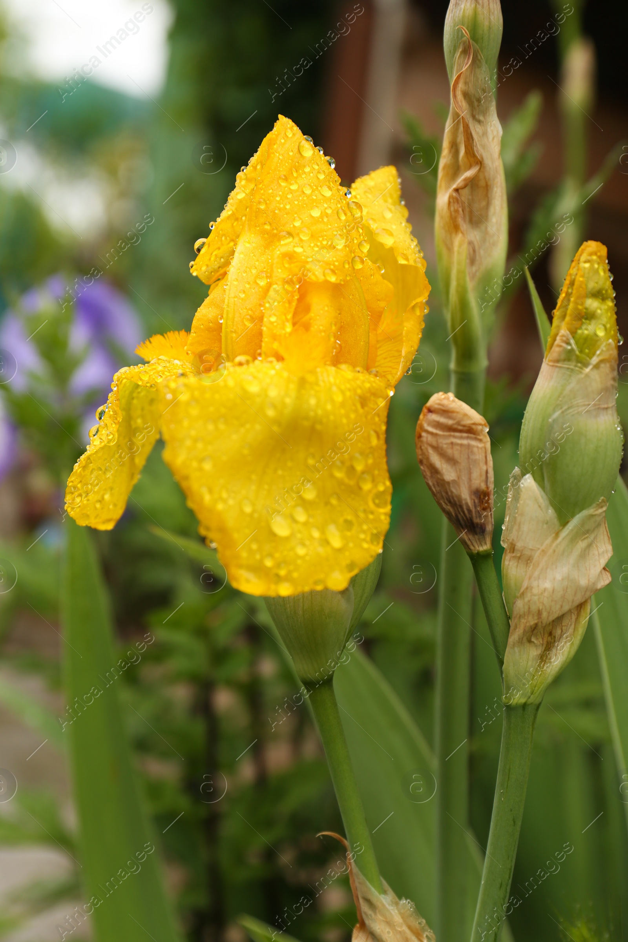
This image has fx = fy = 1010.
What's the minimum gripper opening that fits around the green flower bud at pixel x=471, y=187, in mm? 16 mm
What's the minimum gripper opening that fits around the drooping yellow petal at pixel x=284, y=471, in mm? 47 mm
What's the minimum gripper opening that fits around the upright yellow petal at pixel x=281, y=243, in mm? 33 mm
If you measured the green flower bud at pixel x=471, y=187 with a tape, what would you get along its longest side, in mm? 91 mm
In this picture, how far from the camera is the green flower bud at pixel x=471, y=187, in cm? 25.1 cm
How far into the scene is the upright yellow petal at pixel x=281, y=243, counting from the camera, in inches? 8.9 in
